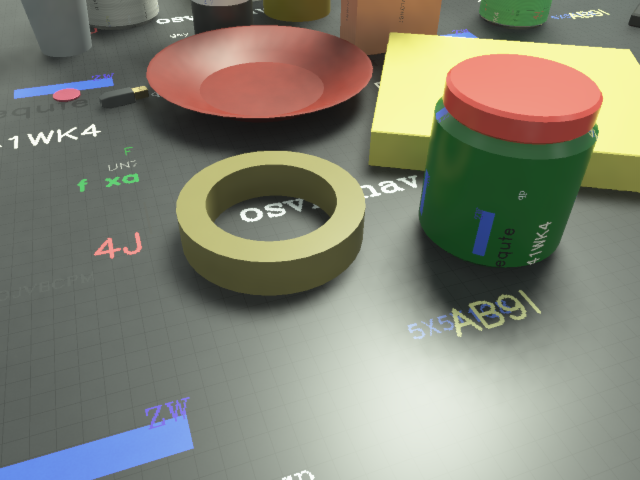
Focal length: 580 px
How far is the surface at 12,389 from the jar near 507,157?
Answer:
Approximately 25.4 cm.
How much more distant than the jar near 507,157 is the coin near 66,95?
Answer:
Around 20.4 cm deeper.
Which one's nearer, the plate near 259,72 or the surface at 313,288?
Answer:
The surface at 313,288 sits closer.
What's the z-distance of the surface at 12,389 from the camera?
Answer:
Its depth is about 26.3 cm.
Could you figure out which of the surface at 80,315 and the surface at 503,26 is farther away?
Answer:
The surface at 503,26, I'd say.
